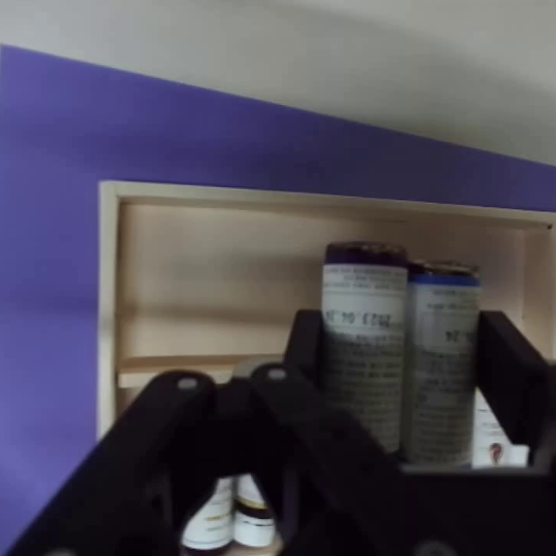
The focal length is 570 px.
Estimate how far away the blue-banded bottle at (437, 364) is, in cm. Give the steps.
Real size ≈ 1.9 cm
Edges: (406, 363), (473, 366)
Size in pixels = √((473 − 406)² + (366 − 363)²) = 67 px
Depth = focal length × real size / size in pixels = 570 × 1.9 / 67 = 16.2 cm
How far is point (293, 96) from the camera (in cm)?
30.7
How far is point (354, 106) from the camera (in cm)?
31.9
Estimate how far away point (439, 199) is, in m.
0.336
